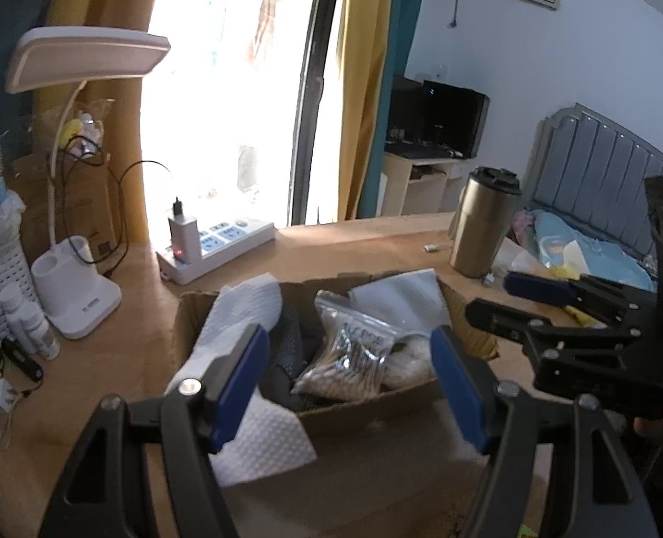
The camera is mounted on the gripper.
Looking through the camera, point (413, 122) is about 167 centimeters away.
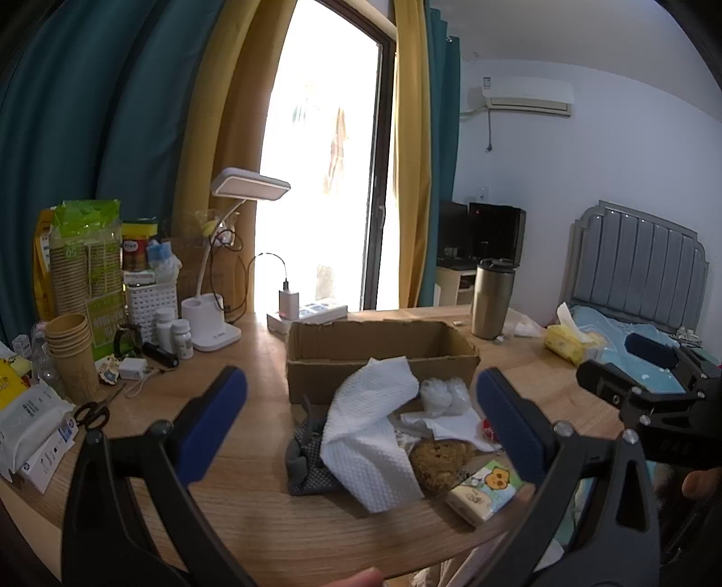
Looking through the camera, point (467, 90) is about 186 centimeters away.
